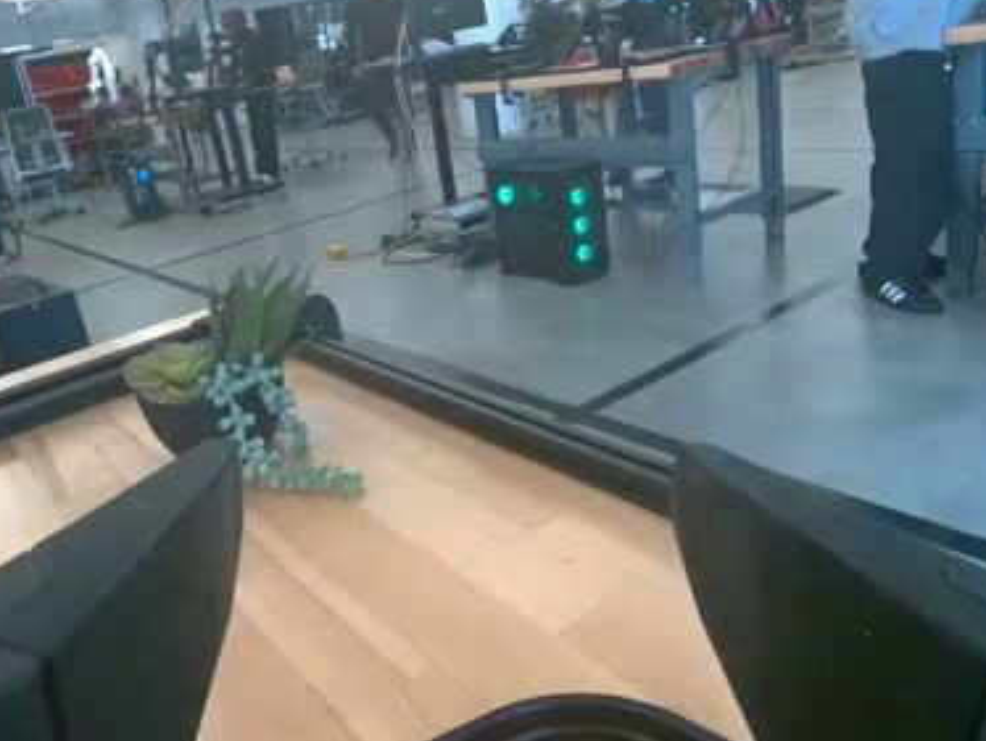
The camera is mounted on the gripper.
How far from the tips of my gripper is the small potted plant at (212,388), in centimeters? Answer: 44.6
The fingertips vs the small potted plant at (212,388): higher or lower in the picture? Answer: lower
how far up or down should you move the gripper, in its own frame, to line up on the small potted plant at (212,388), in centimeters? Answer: 15.9 down
